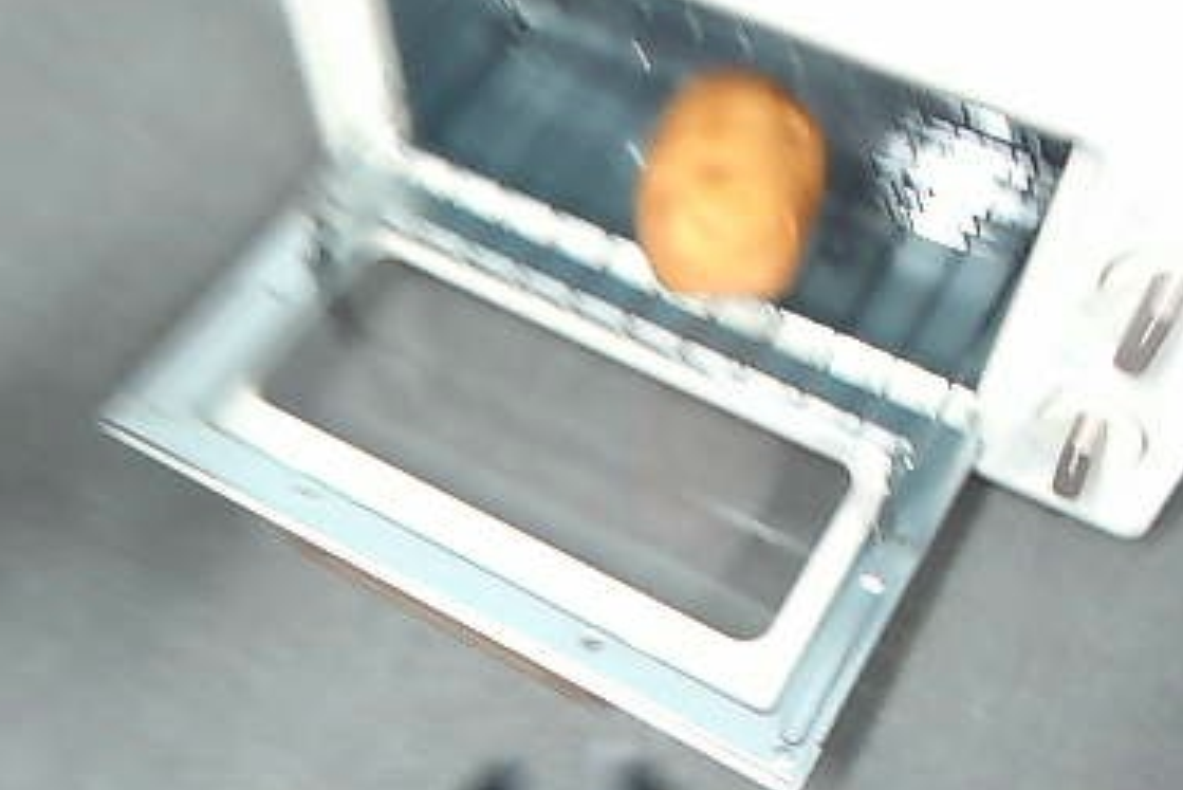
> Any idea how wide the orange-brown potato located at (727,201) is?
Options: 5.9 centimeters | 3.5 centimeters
5.9 centimeters
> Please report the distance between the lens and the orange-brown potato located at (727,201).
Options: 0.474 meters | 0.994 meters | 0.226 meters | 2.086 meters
0.474 meters
